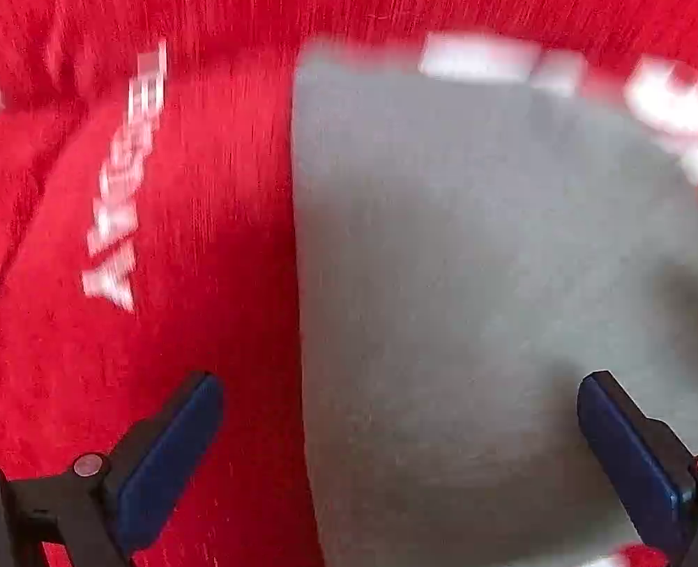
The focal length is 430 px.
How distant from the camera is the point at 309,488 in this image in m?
0.14

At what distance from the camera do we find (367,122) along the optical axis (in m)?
0.20

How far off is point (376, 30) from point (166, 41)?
0.499 ft

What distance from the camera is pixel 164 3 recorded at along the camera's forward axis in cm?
22.5

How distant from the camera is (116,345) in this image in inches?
6.93

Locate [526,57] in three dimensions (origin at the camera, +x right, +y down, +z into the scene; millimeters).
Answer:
(134, -174, 278)

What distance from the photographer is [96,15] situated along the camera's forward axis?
0.734 ft

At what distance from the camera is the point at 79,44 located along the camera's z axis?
9.55 inches

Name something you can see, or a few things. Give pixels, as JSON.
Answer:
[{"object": "small grey garment", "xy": [466, 297]}]

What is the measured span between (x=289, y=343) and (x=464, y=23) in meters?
0.24

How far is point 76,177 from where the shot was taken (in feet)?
0.81

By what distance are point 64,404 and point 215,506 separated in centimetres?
8.7

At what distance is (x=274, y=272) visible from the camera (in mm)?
193

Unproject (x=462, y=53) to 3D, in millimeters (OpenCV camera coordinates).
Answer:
(81, -170, 279)

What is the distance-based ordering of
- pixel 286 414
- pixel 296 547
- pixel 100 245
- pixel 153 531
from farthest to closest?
pixel 100 245
pixel 286 414
pixel 296 547
pixel 153 531

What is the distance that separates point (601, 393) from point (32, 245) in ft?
0.99

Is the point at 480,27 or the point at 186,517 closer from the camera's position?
the point at 186,517

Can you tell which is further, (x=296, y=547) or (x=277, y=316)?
(x=277, y=316)
